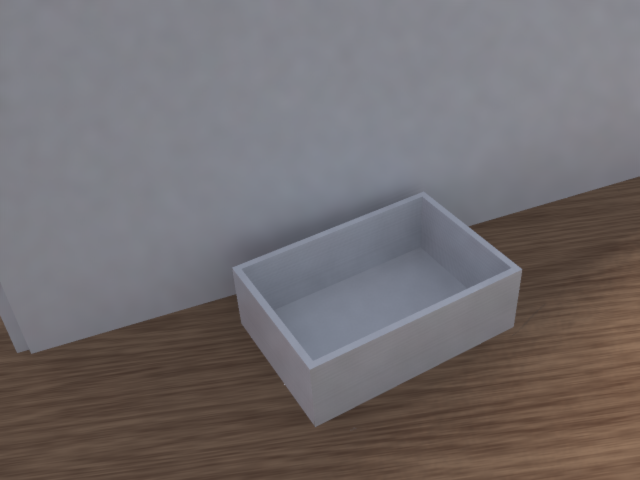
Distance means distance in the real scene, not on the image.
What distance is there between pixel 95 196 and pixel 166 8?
0.300 feet

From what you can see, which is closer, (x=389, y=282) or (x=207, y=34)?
(x=207, y=34)

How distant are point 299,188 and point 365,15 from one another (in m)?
0.091

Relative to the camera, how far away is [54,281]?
1.158ft

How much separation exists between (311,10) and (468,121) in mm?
113

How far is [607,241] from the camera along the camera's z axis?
1.367 feet

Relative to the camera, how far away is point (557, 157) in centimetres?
42.8

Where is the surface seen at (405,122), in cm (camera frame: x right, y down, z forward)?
(4.3, -6.0, 37.4)

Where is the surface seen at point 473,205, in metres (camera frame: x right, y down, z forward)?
(0.089, -0.020, 0.426)

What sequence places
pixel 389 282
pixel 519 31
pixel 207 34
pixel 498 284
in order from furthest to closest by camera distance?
1. pixel 389 282
2. pixel 519 31
3. pixel 498 284
4. pixel 207 34

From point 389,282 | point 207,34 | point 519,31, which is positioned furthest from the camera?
point 389,282

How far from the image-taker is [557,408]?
0.328 metres

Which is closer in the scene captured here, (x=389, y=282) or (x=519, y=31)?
(x=519, y=31)

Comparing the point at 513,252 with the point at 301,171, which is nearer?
the point at 301,171

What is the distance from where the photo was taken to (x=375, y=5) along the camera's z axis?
1.086 feet

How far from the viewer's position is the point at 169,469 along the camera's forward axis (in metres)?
0.314

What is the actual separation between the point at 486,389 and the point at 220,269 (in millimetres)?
147

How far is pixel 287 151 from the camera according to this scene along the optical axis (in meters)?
0.359

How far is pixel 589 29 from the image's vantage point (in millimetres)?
383

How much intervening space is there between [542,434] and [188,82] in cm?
21.5

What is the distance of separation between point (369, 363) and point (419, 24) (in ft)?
0.518

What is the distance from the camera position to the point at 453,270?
394 millimetres

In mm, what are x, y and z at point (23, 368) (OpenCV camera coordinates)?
(-146, 63, 365)
